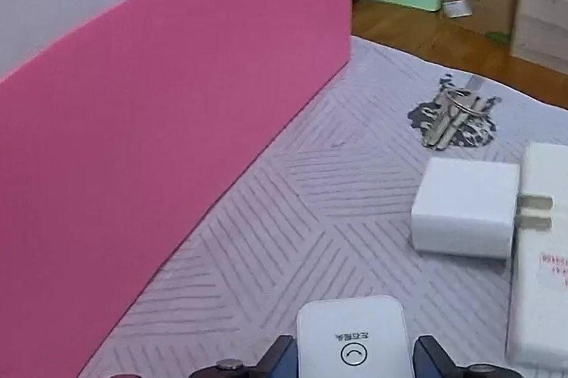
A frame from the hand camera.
Locate the pink box with one point. It may not be in the frame, in which case answer 'can't see it'.
=> (103, 156)
Give a pixel on a white charger plug, and its distance along the optical axis in millimeters. It may not be in the frame, in which case answer 'can't see it'.
=> (464, 217), 183 mm
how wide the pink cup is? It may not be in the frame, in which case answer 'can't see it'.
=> can't see it
